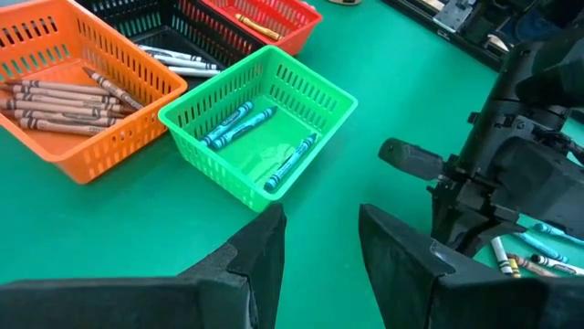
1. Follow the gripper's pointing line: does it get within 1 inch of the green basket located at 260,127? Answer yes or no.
no
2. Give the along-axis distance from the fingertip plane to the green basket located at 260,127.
21.3 centimetres
